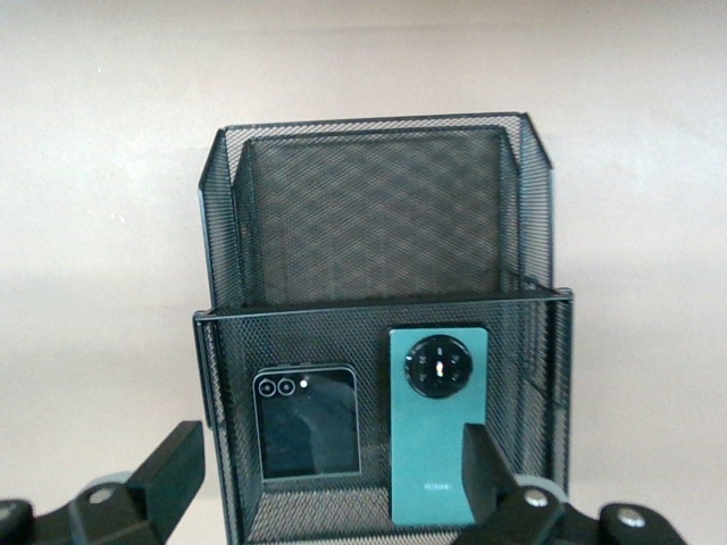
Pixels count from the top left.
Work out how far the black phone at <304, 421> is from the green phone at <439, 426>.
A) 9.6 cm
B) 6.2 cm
A
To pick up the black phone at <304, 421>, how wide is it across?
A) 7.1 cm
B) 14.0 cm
A
